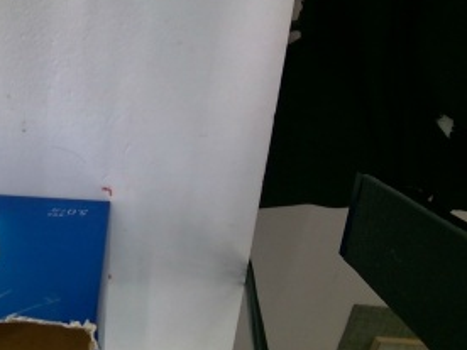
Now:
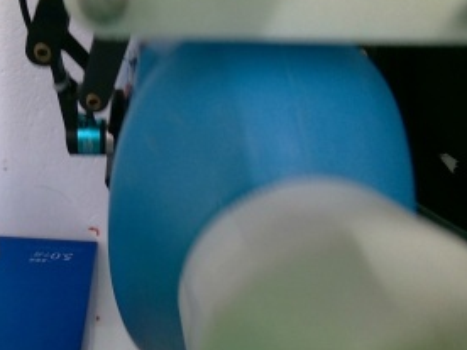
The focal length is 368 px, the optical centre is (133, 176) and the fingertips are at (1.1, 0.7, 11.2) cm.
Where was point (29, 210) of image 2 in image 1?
[46, 170]
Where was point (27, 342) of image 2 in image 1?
[51, 277]
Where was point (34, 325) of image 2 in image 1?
[56, 265]
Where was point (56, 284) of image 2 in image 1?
[74, 234]
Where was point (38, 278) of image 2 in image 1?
[56, 229]
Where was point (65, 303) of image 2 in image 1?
[83, 249]
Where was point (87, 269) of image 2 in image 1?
[101, 225]
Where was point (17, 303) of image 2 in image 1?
[39, 248]
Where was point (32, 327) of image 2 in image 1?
[55, 266]
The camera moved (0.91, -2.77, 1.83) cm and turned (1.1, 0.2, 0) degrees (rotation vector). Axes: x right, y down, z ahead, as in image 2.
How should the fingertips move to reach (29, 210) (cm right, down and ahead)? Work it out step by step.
Same point in image 1: (46, 170)
Lens distortion: small
Corrected for the turn = (46, 170) rotated by (-1.1, -0.2, 0) degrees = (45, 177)
Shift in y = 177 - 210 = -33 px
Pixels from centre = 177 - 176 = 1 px
Depth = (focal length * move down - pixels from centre * move ahead) / shift = (368 * (-2.77) - 1 * 1.83) / (-33) = (-1019.36 - 1.83) / (-33) = -1021.19 / (-33) = 30.9 cm
Right of the camera = (x - centre x) * depth / focal length = (29 - 133) * 30.9 / 368 = -8.7 cm
Down from the camera = (y - centre y) * depth / focal length = (210 - 176) * 30.9 / 368 = 2.9 cm
From the fingertips = (right, down, depth) - fingertips = (-8.7, 2.9, 30.9) - (1.1, 0.7, 11.2) = (-9.8, 2.2, 19.7) cm
Between the fingers? no
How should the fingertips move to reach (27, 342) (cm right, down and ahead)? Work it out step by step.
Same point in image 1: (51, 277)
Lens distortion: small
Corrected for the turn = (51, 277) rotated by (-1.1, -0.2, 0) degrees = (49, 285)
Shift in y = 285 - 342 = -57 px
Pixels from centre = 285 - 176 = 109 px
Depth = (focal length * move down - pixels from centre * move ahead) / shift = (368 * (-2.77) - 109 * 1.83) / (-57) = (-1019.36 - 199.47) / (-57) = -1218.83 / (-57) = 21.4 cm
Right of the camera = (x - centre x) * depth / focal length = (27 - 133) * 21.4 / 368 = -6.2 cm
Down from the camera = (y - centre y) * depth / focal length = (342 - 176) * 21.4 / 368 = 9.7 cm
From the fingertips = (right, down, depth) - fingertips = (-6.2, 9.7, 21.4) - (1.1, 0.7, 11.2) = (-7.3, 9.0, 10.2) cm
Between the fingers? no
